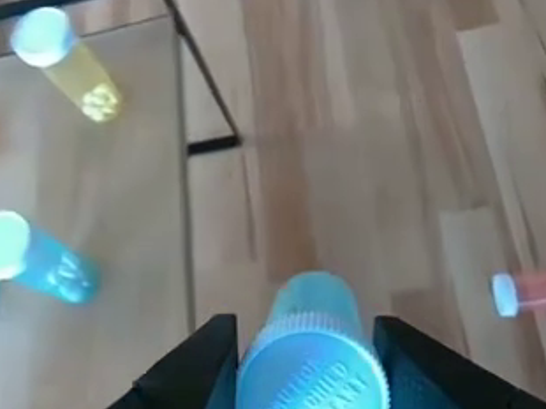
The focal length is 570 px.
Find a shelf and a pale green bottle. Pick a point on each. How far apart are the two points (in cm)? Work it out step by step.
Shelf: at (76, 362), depth ≈ 26.6 cm
Pale green bottle: at (310, 385), depth ≈ 8.6 cm
Offset across the image ≈ 10.0 cm
Depth offset = 26.6 − 8.6 = 18.0 cm
Straight-line distance = √(offset across the image² + depth offset²) = √(10.0² + 18.0²) = 20.6 cm
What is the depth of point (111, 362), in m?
0.262
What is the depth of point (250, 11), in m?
0.487
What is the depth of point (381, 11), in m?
0.457
